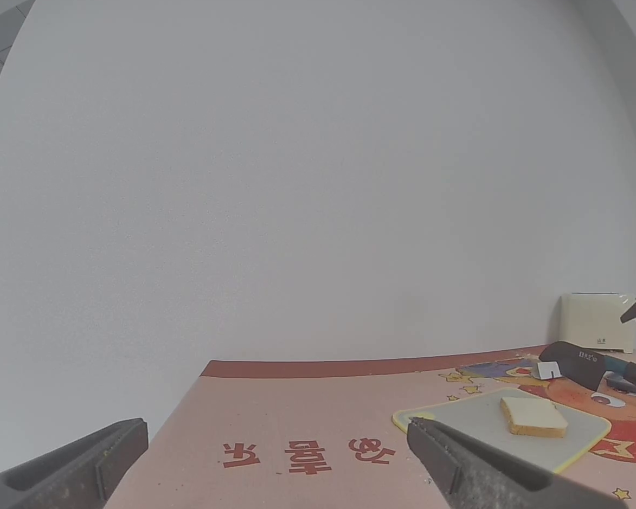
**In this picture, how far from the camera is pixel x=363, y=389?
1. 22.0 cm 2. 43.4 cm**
2. 43.4 cm

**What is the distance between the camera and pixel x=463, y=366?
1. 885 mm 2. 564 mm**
2. 564 mm

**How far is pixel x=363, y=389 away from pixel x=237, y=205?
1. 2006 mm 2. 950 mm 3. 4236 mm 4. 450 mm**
4. 450 mm

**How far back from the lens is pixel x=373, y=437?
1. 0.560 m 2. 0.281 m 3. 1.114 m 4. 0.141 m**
2. 0.281 m

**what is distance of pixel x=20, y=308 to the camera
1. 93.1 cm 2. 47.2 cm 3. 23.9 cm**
2. 47.2 cm

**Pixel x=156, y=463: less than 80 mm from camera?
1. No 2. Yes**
1. No

